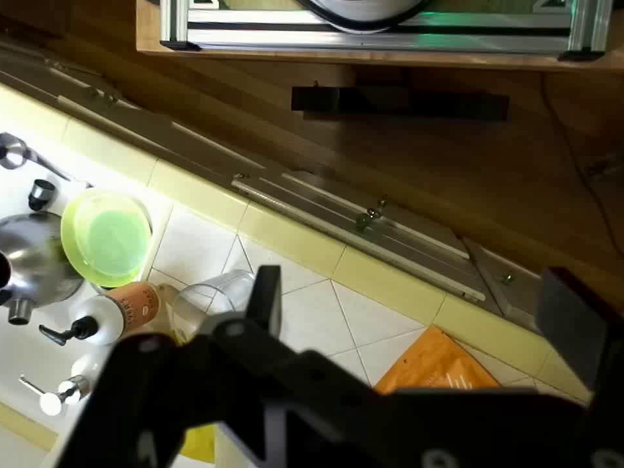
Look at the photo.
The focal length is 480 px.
Is pixel [351, 156] set back farther from the camera than the kettle? Answer: yes
How far are pixel [402, 232] and pixel [459, 159] from each other? Answer in m. A rough figure will do. Just the number. Answer: 0.7
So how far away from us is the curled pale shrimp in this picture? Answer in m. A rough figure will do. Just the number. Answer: can't see any curled pale shrimp
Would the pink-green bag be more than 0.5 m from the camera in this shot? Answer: not in frame
Judge whether pixel [206, 448] lies more than 0.33 m away from the camera. Answer: yes
